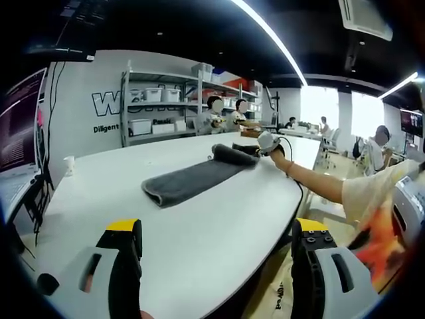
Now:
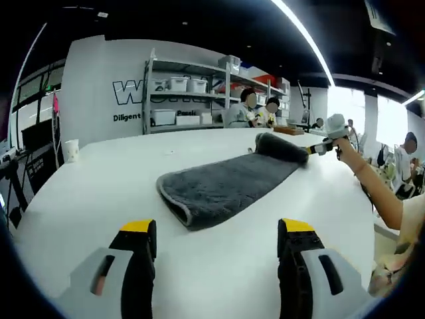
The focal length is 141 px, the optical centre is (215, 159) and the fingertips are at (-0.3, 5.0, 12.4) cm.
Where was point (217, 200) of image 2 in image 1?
[178, 192]
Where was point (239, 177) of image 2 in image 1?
[195, 178]
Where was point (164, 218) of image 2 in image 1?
[147, 203]
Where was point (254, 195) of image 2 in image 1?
[201, 189]
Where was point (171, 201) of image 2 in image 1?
[151, 194]
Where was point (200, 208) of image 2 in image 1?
[167, 195]
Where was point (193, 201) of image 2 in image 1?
[164, 193]
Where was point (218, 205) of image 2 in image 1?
[178, 194]
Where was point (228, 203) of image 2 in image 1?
[184, 193]
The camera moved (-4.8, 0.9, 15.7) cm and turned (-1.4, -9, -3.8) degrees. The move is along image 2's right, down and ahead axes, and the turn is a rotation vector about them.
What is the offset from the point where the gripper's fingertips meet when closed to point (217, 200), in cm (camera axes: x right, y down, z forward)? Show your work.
Same point in image 1: (178, 192)
Lens distortion: too large to triangulate
Depth ≈ 20.4 cm
Right of the camera ≈ 0.3 cm
Down from the camera ≈ 6.1 cm
Offset = (right, down, depth) − fingertips = (0.3, 6.1, 20.4) − (-0.3, 5.0, 12.4) = (0.6, 1.1, 8.0) cm
Would closing now pinch that exact spot? no
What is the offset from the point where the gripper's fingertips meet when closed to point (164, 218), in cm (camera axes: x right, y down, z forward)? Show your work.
Same point in image 1: (147, 203)
Lens distortion: significant, but it mostly cancels in the depth
Without the rotation = (147, 203) rotated by (1.4, 9, 3.8) degrees = (171, 193)
Disparity in y = 193 − 218 = -25 px
Pixels from centre = 193 − 159 = 34 px
Depth = (focal length × move down − pixels from centre × move ahead) ÷ disparity = (141 × 0.9 − 34 × 15.7) ÷ (-25) = (126.9 − 533.8) ÷ (-25) = -406.9 ÷ (-25) = 16.3 cm
Right of the camera ≈ -6.6 cm
Down from the camera ≈ 7.7 cm
Offset = (right, down, depth) − fingertips = (-6.6, 7.7, 16.3) − (-0.3, 5.0, 12.4) = (-6.3, 2.7, 3.9) cm
Would closing now pinch that exact spot? no
